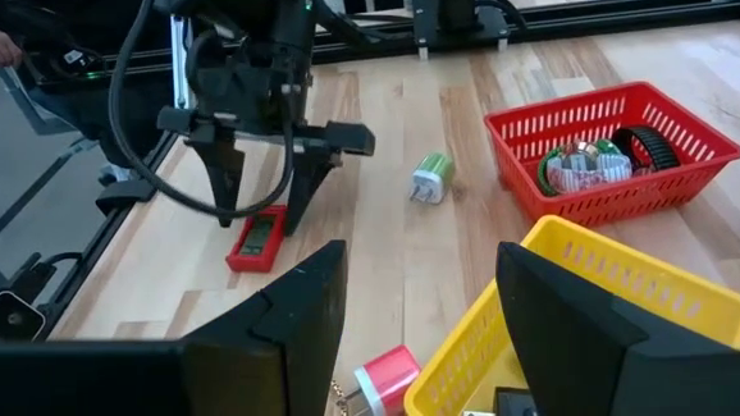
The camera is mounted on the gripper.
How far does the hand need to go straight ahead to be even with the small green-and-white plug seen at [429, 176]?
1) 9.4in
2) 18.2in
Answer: 1) 9.4in
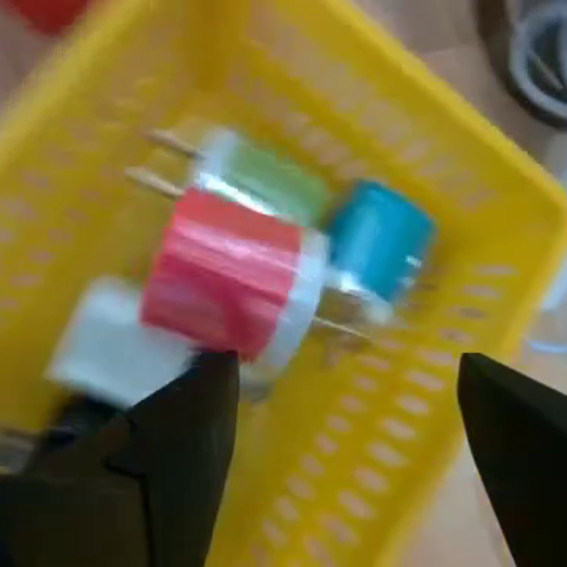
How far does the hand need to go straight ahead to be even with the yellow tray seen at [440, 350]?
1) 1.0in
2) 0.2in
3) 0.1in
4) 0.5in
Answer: 1) 1.0in
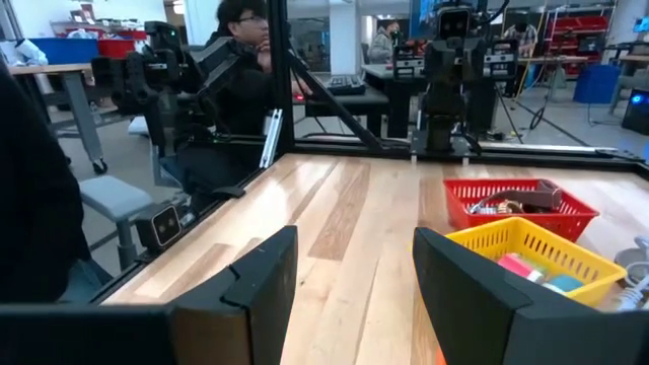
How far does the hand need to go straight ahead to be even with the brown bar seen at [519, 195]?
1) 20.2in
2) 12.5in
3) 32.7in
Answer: 2) 12.5in
